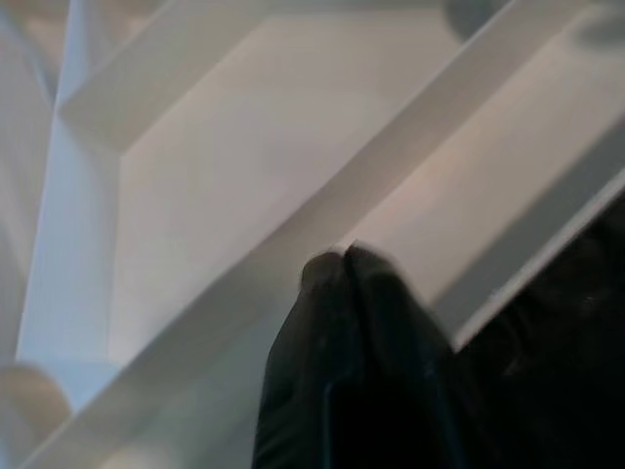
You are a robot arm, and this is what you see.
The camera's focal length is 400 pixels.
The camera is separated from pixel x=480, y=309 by 9.9 cm.
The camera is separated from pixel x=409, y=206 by 11.7 cm.
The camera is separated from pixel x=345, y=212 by 11.5 cm.
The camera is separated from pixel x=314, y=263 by 8.0 cm.
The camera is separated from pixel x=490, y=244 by 10.5 cm.
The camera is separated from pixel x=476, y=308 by 9.9 cm.
